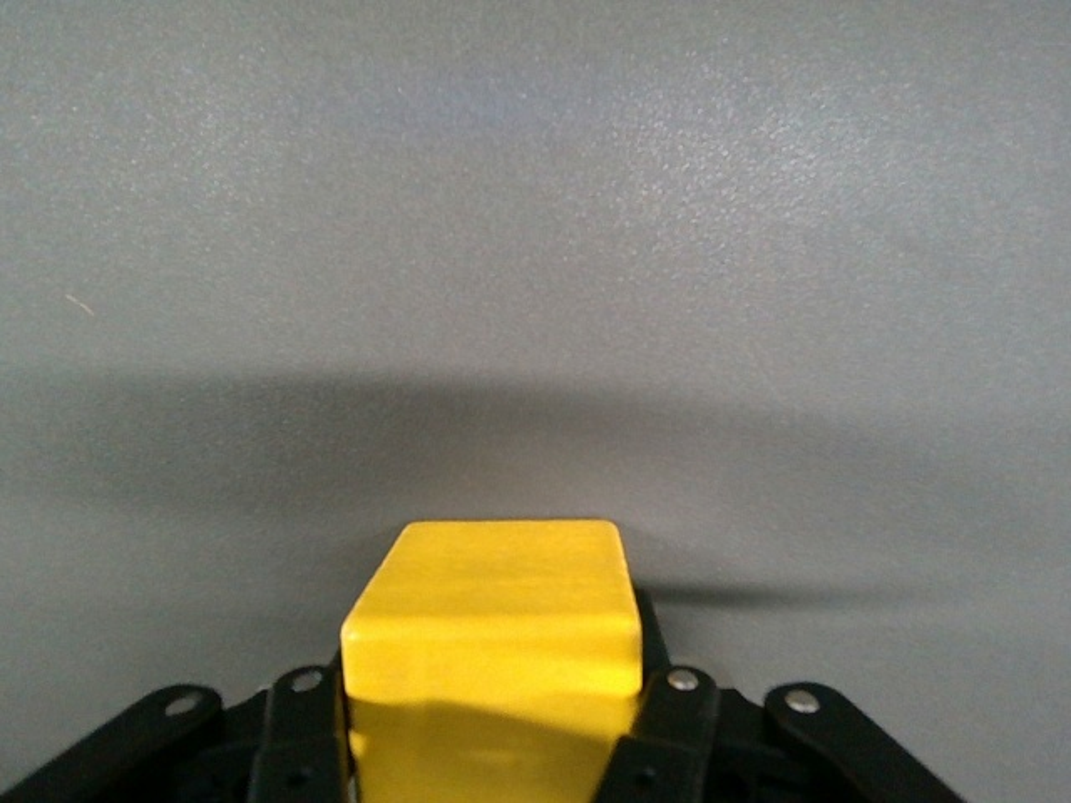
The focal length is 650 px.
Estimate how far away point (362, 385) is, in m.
0.147
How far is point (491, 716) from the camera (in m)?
0.104
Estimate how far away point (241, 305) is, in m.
0.144
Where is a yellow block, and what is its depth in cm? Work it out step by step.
Position in the image: (492, 668)
Endpoints: (343, 661), (640, 661)
Span in the image = 640 - 343 = 297 px
Actual span: about 4.8 cm
Distance = focal length * actual span / span in the image = 650 * 4.8 / 297 = 10.5 cm
